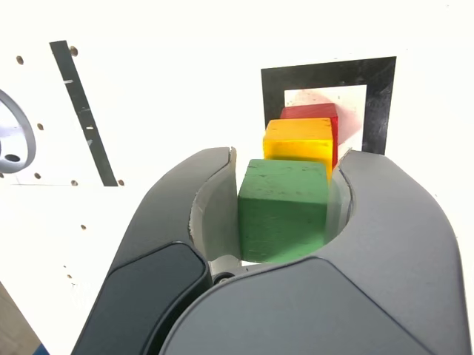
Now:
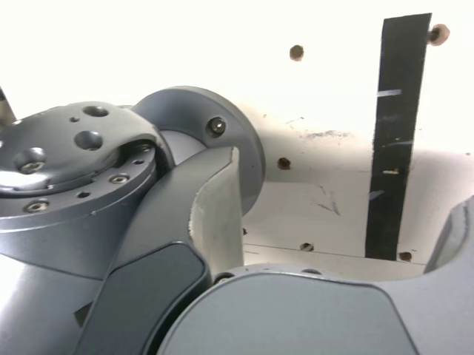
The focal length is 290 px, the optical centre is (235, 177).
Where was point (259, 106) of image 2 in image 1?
[14, 91]
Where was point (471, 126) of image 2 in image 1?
[109, 98]
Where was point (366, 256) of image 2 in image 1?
[104, 185]
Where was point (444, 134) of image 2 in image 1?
[101, 103]
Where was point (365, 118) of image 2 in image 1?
[64, 96]
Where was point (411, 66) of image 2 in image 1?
[71, 67]
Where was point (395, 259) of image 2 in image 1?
[117, 185]
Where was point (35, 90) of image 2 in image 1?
out of view
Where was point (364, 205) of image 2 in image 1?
[87, 150]
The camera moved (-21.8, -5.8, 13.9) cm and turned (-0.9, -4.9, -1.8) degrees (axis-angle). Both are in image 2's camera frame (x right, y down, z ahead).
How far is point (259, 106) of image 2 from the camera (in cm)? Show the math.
Same point in image 1: (14, 91)
Lens distortion: small
Without the rotation = (14, 91) rotated by (0.9, 4.9, 1.8) degrees = (53, 85)
Disparity in x = 53 - 259 = -206 px
Pixels from centre = 53 - 235 = -182 px
Depth = (focal length * move right - pixels from centre * move ahead) / disparity = (290 * (-21.8) - (-182) * 13.9) / (-206) = (-6322 - (-2529.8)) / (-206) = -3792.2 / (-206) = 18.4 cm
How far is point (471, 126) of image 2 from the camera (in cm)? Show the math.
Same point in image 1: (109, 98)
Lens distortion: small
Without the rotation = (109, 98) rotated by (0.9, 4.9, 1.8) degrees = (140, 92)
Disparity in x = 140 - 471 = -331 px
Pixels from centre = 140 - 235 = -95 px
Depth = (focal length * move right - pixels from centre * move ahead) / disparity = (290 * (-21.8) - (-95) * 13.9) / (-331) = (-6322 - (-1320.5)) / (-331) = -5001.5 / (-331) = 15.1 cm
